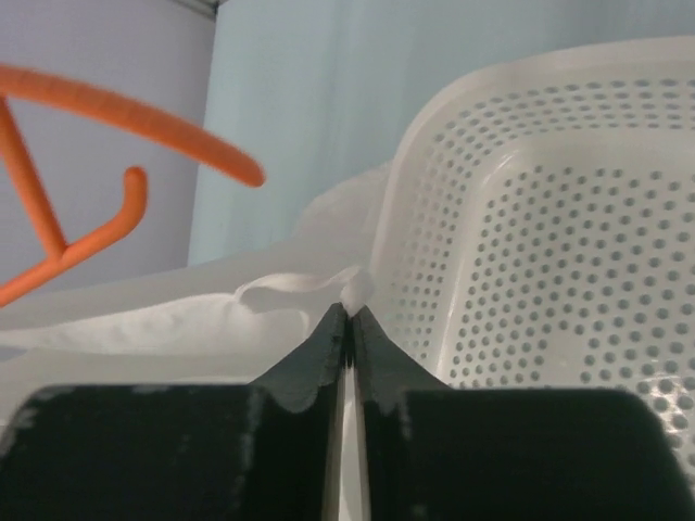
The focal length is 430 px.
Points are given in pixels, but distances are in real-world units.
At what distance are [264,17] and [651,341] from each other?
2.063 ft

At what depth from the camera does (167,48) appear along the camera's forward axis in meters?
0.75

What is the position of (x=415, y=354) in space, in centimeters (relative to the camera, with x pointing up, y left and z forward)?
(-7.5, -5.2, 35.0)

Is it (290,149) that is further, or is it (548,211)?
(290,149)

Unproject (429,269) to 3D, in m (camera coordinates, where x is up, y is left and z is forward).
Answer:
(-0.005, -0.062, 0.342)

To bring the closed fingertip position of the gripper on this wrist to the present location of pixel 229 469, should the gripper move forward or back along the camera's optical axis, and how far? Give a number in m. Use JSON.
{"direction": "back", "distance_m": 0.115}

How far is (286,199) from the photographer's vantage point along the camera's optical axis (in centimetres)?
54.5

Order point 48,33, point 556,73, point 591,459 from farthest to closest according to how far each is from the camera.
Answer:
1. point 48,33
2. point 556,73
3. point 591,459

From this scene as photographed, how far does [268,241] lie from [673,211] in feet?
1.44

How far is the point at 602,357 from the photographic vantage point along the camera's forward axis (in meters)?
0.28

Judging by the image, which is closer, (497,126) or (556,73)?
(556,73)

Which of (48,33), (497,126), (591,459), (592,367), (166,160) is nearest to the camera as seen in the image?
(591,459)

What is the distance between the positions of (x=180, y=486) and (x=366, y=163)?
17.14 inches

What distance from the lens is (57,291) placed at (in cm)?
67.8

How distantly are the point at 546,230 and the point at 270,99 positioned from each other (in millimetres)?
432

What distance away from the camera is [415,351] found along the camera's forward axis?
34.9cm

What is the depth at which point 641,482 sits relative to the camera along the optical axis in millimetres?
30

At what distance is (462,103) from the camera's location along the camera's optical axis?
0.922 feet

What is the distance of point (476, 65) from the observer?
14.25 inches

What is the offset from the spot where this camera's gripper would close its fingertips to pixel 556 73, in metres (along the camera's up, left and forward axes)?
(0.123, -0.115, 0.086)

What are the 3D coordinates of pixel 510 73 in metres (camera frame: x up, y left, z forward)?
(0.114, -0.095, 0.252)

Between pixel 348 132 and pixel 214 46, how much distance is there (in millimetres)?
425

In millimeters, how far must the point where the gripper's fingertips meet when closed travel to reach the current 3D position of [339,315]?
18

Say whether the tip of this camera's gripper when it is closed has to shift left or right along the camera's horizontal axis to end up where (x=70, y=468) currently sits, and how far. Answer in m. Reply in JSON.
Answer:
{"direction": "left", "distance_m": 0.020}

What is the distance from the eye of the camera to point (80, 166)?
0.68m

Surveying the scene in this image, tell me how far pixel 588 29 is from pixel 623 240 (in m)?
0.15
